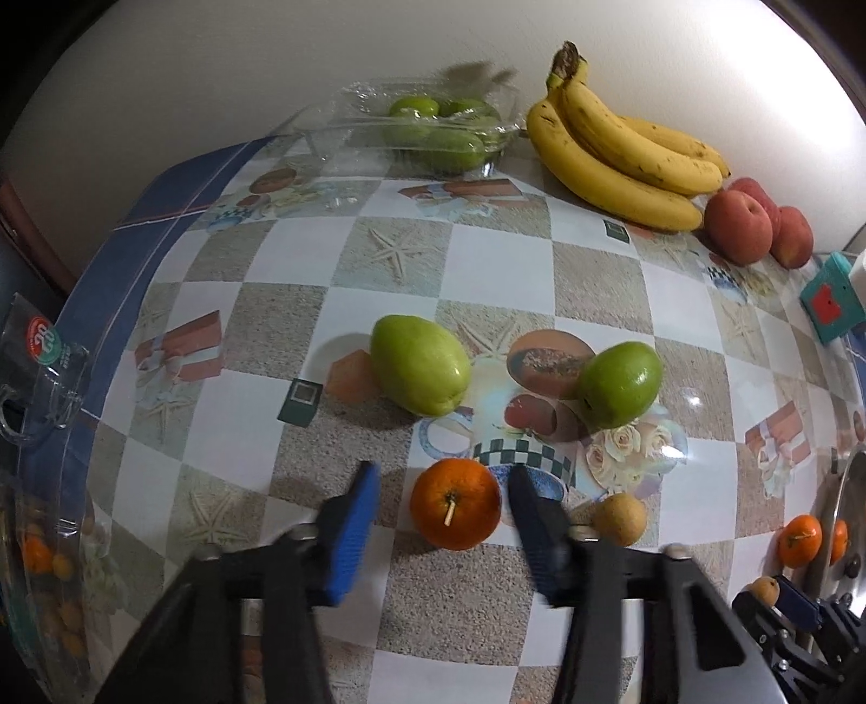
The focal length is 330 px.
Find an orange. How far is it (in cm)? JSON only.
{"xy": [455, 507], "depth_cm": 11.3}
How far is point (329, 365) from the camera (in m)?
0.168
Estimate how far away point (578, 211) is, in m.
0.214
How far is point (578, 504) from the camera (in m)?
0.139
